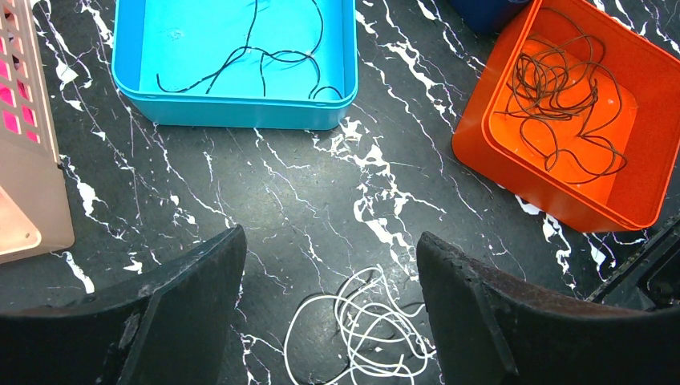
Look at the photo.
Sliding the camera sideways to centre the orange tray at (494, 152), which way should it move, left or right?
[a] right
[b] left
[a]
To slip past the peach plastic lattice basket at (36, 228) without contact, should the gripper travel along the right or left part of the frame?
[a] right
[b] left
[a]
